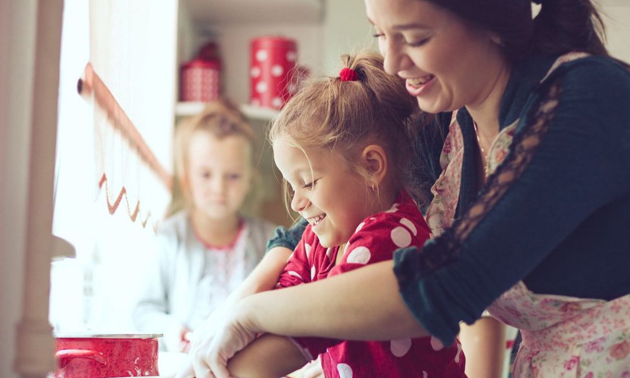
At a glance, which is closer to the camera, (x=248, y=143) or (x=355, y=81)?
(x=355, y=81)

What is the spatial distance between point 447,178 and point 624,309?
0.31 metres

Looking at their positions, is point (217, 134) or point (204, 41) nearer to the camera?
point (217, 134)

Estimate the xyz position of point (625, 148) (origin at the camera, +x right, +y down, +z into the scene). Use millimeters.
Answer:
(291, -38, 712)

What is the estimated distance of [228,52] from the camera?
3.06 m

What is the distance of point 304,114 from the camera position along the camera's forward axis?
1055 mm

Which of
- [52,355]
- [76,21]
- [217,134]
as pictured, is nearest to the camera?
[52,355]

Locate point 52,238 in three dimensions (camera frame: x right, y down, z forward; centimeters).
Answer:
(-23, 4, 69)

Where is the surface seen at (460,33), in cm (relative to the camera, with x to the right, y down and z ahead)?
(15, -16, 81)

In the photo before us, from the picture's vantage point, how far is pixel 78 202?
1278 mm

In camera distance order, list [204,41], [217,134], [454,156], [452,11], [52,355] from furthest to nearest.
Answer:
[204,41], [217,134], [454,156], [452,11], [52,355]

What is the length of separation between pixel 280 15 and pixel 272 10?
0.22 feet

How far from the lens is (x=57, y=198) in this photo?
1.15 m

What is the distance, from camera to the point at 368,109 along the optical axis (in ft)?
3.45

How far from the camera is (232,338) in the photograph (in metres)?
0.75

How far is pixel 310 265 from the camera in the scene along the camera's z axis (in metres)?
1.11

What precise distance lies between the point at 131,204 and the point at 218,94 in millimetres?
1586

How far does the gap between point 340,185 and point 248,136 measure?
1667 mm

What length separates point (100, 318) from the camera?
87.0 inches

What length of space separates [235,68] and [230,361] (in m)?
2.39

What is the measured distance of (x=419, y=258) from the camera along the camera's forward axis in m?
0.69

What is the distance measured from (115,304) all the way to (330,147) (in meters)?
1.66
